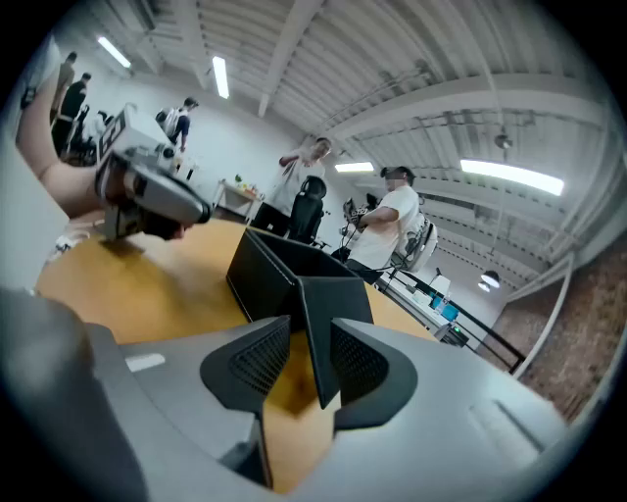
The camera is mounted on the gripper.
Q: Distance of the surface at (389, 247) from the lens? (in cm) Use a full sentence.
A: Looking through the camera, the surface at (389, 247) is about 91.8 centimeters away.
Q: Find any box. Give the pixel, then the depth in cm.
A: (264, 271), 16.5 centimeters
